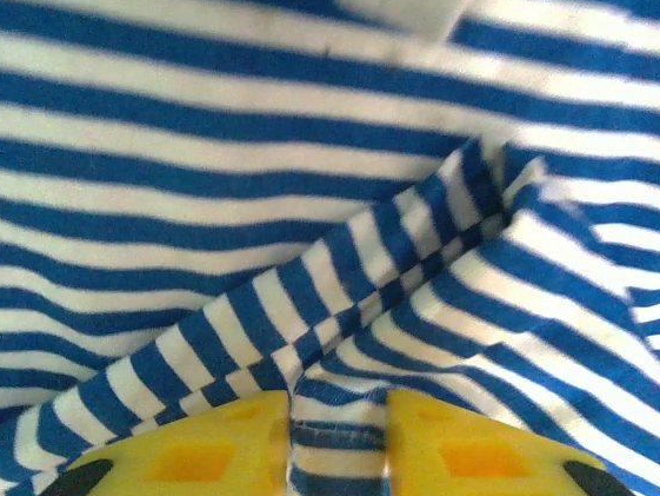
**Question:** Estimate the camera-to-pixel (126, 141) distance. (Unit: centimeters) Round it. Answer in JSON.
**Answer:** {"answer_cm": 7}

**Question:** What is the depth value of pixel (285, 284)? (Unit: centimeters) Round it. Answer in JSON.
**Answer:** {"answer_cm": 8}

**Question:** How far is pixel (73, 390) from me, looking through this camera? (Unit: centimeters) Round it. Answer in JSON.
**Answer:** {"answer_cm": 9}

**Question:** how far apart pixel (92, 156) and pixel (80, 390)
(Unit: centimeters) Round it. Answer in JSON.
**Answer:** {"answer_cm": 5}

